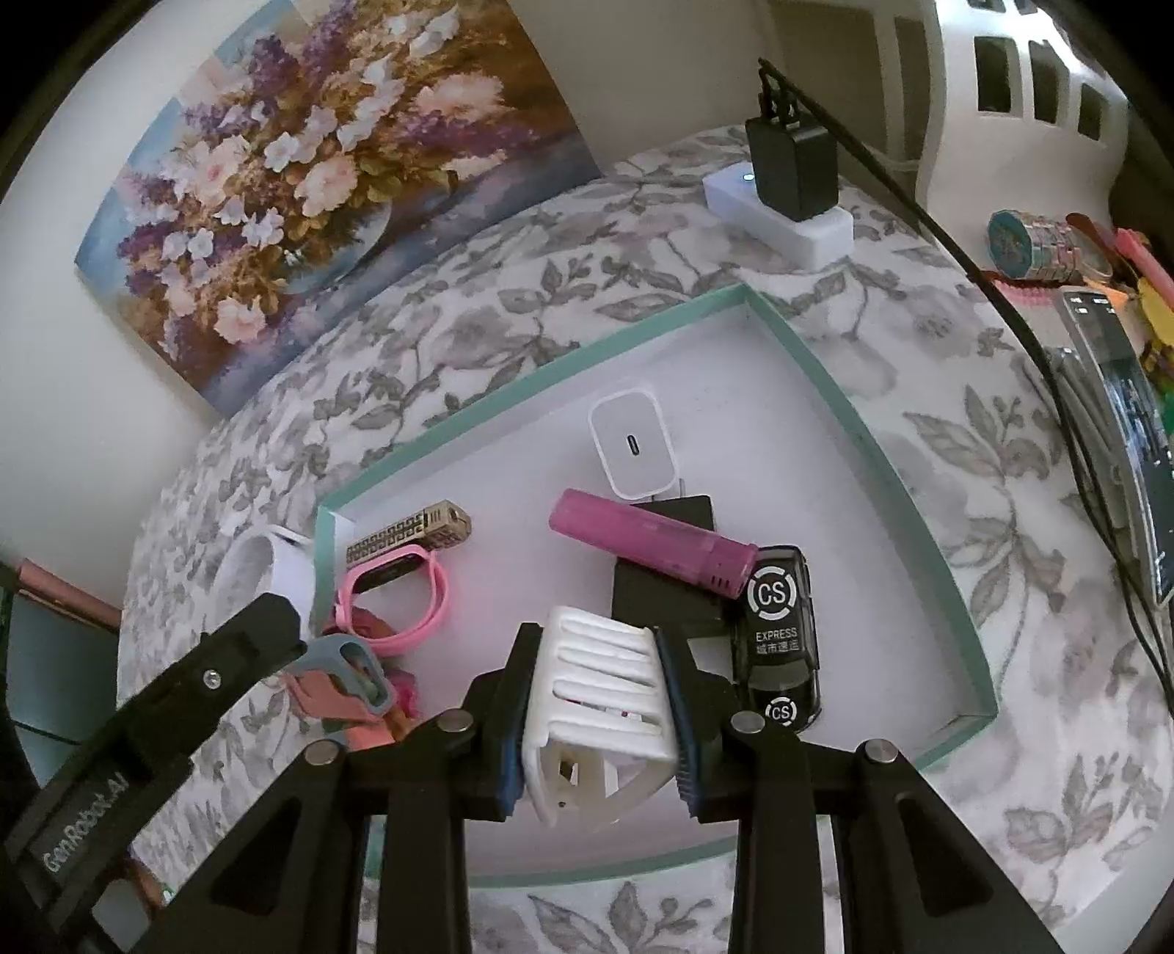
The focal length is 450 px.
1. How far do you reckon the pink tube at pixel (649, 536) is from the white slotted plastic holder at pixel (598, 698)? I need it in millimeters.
Roughly 79 mm.
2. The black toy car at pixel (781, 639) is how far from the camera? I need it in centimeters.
Depth: 14 cm.
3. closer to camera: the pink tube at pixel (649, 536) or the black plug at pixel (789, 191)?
The pink tube is in front.
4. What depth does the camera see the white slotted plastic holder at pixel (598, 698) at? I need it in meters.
Around 0.09 m.
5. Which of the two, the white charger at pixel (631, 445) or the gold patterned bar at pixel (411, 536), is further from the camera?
The gold patterned bar lies farther out.
